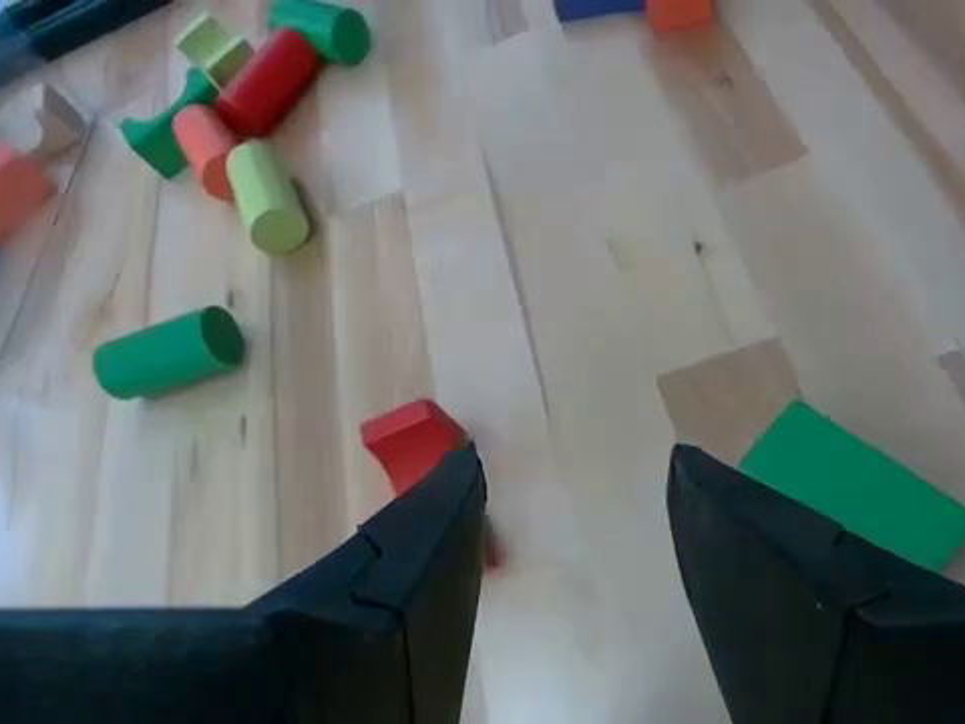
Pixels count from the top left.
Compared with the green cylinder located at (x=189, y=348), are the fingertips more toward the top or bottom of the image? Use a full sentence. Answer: The fingertips are nearer the bottom of the image than the green cylinder located at (x=189, y=348).
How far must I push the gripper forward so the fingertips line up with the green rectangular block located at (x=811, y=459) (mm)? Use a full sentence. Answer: In the gripper's forward direction, the gap from the tips to the green rectangular block located at (x=811, y=459) measures 84 millimetres.
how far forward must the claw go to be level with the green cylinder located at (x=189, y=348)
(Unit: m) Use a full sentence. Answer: In the pointing direction, the distance still to close between the jaws and the green cylinder located at (x=189, y=348) is 0.181 metres.
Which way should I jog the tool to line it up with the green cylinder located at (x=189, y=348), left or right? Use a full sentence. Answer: The green cylinder located at (x=189, y=348) lies to the gripper's left.
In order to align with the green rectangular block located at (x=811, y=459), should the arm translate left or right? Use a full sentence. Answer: The green rectangular block located at (x=811, y=459) is positioned to the gripper's right.
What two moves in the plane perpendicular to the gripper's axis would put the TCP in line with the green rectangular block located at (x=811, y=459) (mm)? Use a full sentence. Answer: The alignment correction needed for the green rectangular block located at (x=811, y=459) in the tool frame is 82 millimetres to the right and 40 millimetres down.
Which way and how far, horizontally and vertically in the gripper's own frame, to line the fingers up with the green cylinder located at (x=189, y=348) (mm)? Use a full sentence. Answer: To center the green cylinder located at (x=189, y=348) on the tool axis, the gripper moves 158 millimetres to the left and 36 millimetres down.
